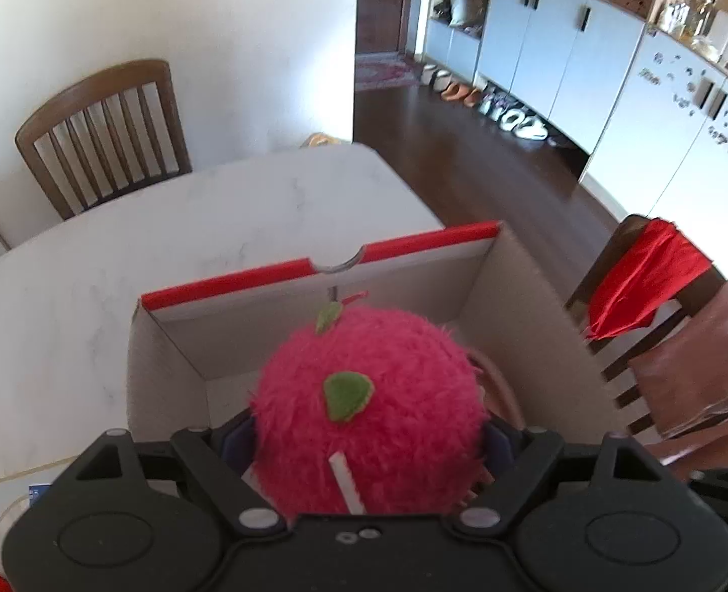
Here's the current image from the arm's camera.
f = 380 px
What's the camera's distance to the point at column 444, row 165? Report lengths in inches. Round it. about 65 in
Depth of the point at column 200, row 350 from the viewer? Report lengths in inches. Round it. about 8 in
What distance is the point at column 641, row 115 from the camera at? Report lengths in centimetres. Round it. about 113 cm
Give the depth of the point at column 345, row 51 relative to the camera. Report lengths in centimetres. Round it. about 95 cm
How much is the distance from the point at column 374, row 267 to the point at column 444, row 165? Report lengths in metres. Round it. about 1.60 m
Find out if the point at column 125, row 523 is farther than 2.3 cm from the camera yes
